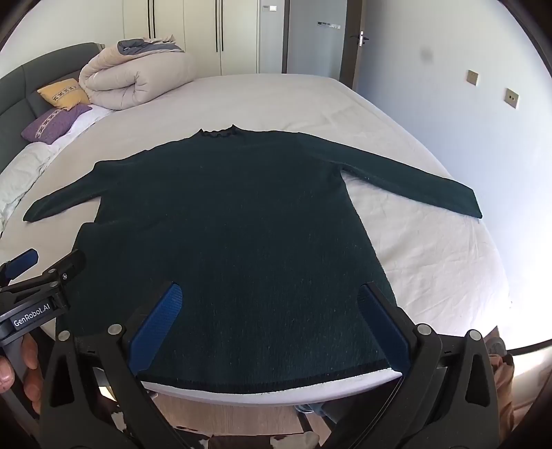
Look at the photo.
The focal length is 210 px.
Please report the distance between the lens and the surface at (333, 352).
Estimated at 21.2 cm.
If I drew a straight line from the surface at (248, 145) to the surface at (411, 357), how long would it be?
Straight line: 50.1 cm.
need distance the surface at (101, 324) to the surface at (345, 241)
~37.6 cm
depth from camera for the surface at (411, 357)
Depth: 6.0 cm.
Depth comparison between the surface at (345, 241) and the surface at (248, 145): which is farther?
I think the surface at (248, 145).
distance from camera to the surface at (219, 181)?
Estimated at 37.9 cm.
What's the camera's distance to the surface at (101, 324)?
Around 19.6 cm.
